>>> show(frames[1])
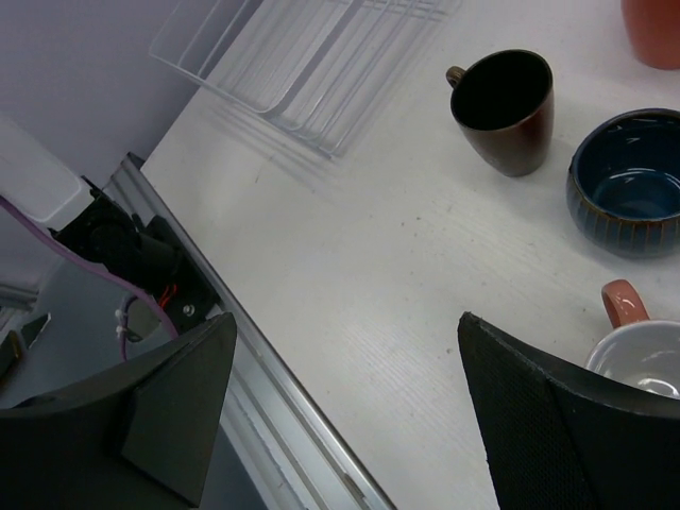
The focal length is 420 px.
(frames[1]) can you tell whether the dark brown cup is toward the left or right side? right
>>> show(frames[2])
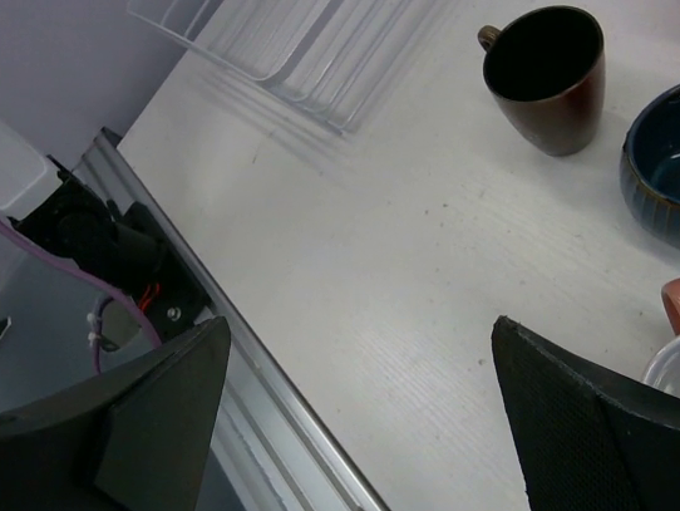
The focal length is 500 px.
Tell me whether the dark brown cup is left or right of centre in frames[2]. right
